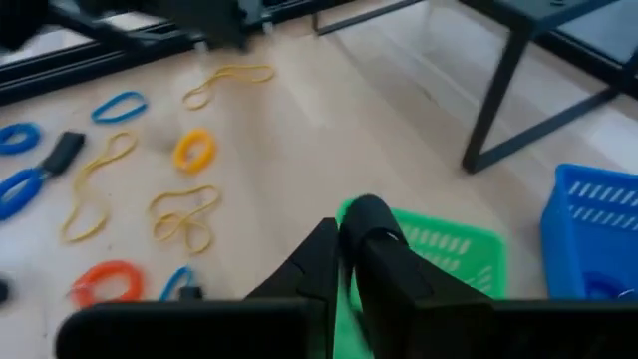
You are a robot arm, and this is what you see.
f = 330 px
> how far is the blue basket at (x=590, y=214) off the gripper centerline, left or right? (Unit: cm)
The horizontal offset in the image from the tool tip to the blue basket at (x=590, y=214) is 21.6 cm right.
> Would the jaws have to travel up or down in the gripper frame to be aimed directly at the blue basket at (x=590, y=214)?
In the tool frame, the vertical direction toward the blue basket at (x=590, y=214) is down.
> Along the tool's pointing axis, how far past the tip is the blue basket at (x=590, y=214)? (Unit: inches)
The forward distance from the fingertips along the approach axis to the blue basket at (x=590, y=214) is 5.7 in.
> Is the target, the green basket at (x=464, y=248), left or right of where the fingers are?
From the hand's current position, the green basket at (x=464, y=248) is to the right.
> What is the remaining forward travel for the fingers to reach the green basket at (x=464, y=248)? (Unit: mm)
Only counting the approach direction, the green basket at (x=464, y=248) is forward of the fingertip plane by 105 mm.
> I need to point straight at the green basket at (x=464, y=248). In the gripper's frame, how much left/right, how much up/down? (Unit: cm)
The sideways and vertical offset from the gripper's axis to the green basket at (x=464, y=248) is 9.5 cm right and 7.4 cm down.
